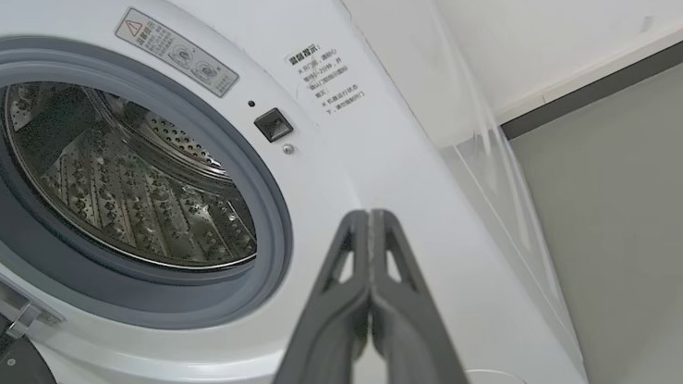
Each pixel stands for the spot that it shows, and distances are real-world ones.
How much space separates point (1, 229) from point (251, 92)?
0.344 meters

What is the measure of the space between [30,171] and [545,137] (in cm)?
86.9

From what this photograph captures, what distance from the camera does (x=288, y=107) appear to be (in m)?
0.335

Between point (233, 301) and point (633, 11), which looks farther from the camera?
point (633, 11)

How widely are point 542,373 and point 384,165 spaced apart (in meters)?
0.323

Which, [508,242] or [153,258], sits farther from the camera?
[153,258]

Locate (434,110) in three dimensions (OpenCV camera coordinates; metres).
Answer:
(0.076, -0.067, 0.367)

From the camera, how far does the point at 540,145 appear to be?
2.969 ft

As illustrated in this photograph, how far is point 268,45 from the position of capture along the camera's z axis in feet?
0.944

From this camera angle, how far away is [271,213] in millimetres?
398

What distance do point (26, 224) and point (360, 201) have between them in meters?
0.397

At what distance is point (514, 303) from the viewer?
0.415 metres

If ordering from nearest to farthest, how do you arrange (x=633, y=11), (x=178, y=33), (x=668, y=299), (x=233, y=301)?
(x=178, y=33), (x=233, y=301), (x=668, y=299), (x=633, y=11)

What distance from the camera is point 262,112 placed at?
1.122 ft

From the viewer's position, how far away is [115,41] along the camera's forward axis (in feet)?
1.054

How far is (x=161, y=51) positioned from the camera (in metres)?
0.321

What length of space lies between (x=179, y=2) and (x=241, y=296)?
302 millimetres

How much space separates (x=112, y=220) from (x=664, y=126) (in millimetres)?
932

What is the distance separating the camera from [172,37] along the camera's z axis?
0.313 m

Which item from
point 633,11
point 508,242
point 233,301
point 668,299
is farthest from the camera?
point 633,11

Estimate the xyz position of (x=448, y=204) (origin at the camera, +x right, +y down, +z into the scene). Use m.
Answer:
(0.083, 0.009, 0.350)

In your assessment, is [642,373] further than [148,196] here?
No

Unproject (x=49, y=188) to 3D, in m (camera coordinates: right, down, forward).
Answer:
(-0.362, -0.005, 0.572)
